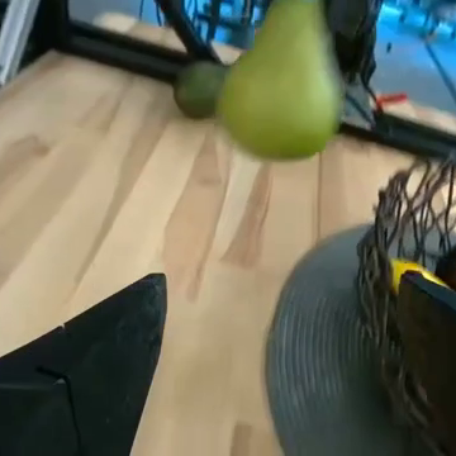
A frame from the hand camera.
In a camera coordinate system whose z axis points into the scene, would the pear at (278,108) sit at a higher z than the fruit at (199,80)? No
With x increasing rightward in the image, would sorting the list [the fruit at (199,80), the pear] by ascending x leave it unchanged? Yes
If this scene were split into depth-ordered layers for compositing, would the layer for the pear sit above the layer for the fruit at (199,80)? Yes
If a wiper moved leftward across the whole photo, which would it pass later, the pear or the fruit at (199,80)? The fruit
